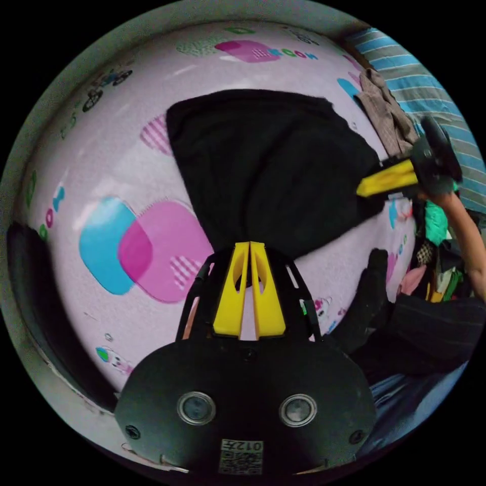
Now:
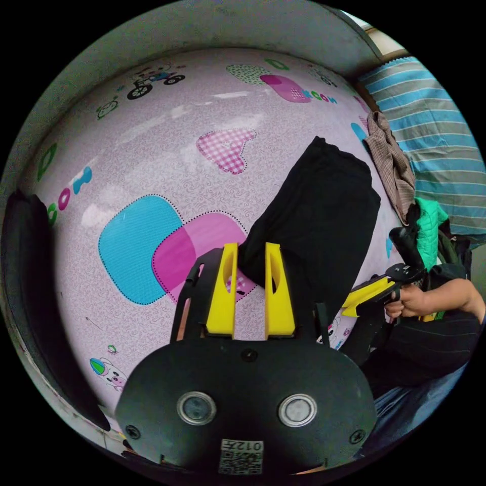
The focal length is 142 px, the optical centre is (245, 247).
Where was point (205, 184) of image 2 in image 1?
[150, 174]
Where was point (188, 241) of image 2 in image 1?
[143, 233]
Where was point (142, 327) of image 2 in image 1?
[125, 315]
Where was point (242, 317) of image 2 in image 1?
hidden
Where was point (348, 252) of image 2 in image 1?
[332, 226]
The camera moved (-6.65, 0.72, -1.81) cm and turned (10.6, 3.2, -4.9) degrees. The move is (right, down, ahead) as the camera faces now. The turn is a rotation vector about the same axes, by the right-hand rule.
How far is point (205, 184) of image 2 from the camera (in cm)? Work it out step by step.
Match in image 1: (150, 174)
Lens distortion: too large to triangulate
Estimated depth ≈ 16.6 cm
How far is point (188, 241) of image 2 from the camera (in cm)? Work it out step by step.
Match in image 1: (143, 233)
Lens distortion: too large to triangulate
Estimated depth ≈ 16.4 cm
